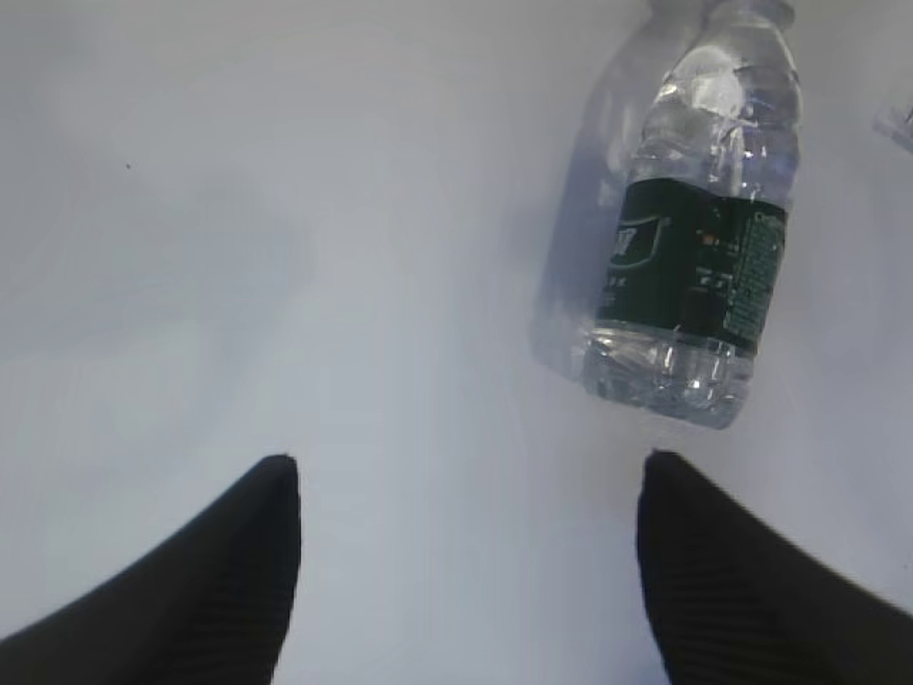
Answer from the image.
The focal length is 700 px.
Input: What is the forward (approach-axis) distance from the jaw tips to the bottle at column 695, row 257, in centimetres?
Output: Approx. 13.5cm
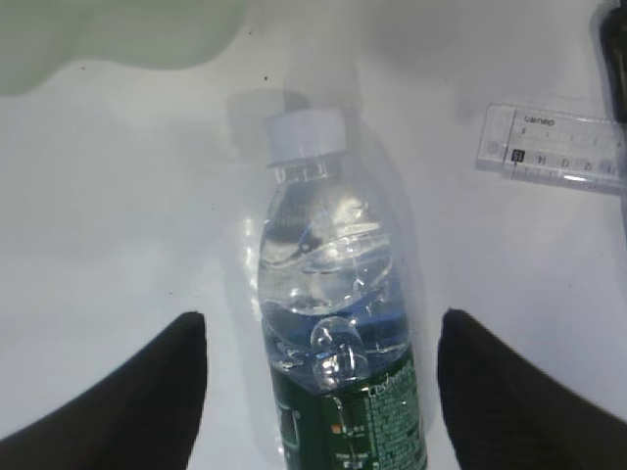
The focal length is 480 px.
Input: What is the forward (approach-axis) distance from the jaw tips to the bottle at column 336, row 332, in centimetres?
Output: Approx. 4.6cm
